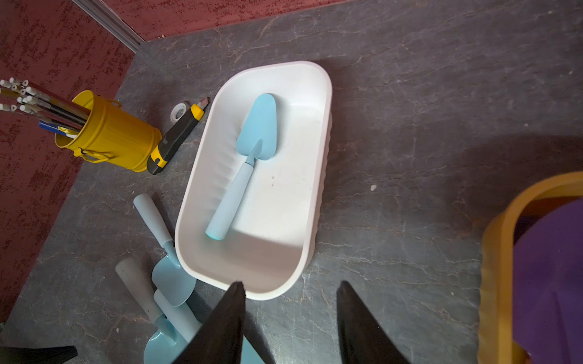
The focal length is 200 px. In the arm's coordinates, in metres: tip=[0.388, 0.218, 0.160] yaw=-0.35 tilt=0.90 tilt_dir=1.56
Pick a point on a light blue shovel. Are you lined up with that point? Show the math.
Light blue shovel: at (257, 129)
Where the gripper would land if lowered vertically: (341, 277)
Error right in the picture ≈ -0.098 m
Error up in the picture ≈ 0.179 m
Picture right, in the arm's axes = (cos(yaw), sin(yaw)) = (cos(-0.35), sin(-0.35)) = (0.939, -0.343)
Picture up, in the arm's axes = (-sin(yaw), cos(yaw)) = (0.343, 0.939)
Move = error right * picture right + error up * picture up = -0.098 * (0.939, -0.343) + 0.179 * (0.343, 0.939) = (-0.031, 0.202) m
Goal = tip + move = (0.388, 0.218) + (-0.031, 0.202) = (0.357, 0.420) m
Distance to move = sqrt((-0.031)^2 + 0.202^2) = 0.204 m
Lined up (within 0.02 m)? 0.204 >= 0.02, so no
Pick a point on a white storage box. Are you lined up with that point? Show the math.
White storage box: at (196, 189)
Where the gripper would land if lowered vertically: (341, 277)
Error right in the picture ≈ -0.160 m
Error up in the picture ≈ 0.091 m
Picture right, in the arm's axes = (cos(yaw), sin(yaw)) = (cos(-0.35), sin(-0.35)) = (0.939, -0.343)
Picture up, in the arm's axes = (-sin(yaw), cos(yaw)) = (0.343, 0.939)
Move = error right * picture right + error up * picture up = -0.160 * (0.939, -0.343) + 0.091 * (0.343, 0.939) = (-0.119, 0.140) m
Goal = tip + move = (0.388, 0.218) + (-0.119, 0.140) = (0.269, 0.358) m
Distance to move = sqrt((-0.119)^2 + 0.140^2) = 0.184 m
Lined up (within 0.02 m)? 0.184 >= 0.02, so no
